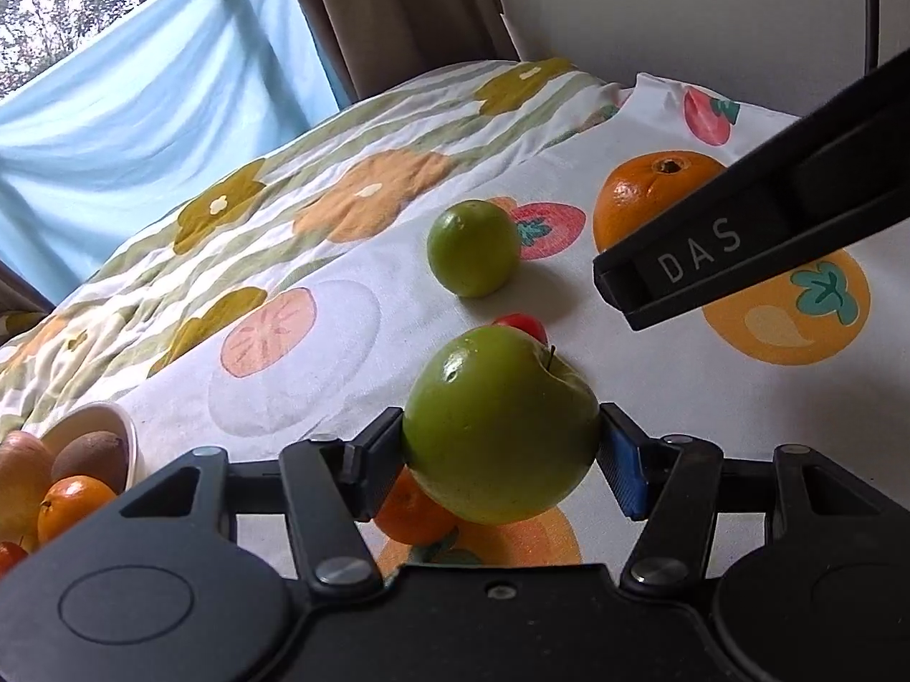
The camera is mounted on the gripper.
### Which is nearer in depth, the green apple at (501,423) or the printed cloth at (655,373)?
green apple

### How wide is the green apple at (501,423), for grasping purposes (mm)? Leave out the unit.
49

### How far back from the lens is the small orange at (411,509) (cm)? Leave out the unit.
18.0

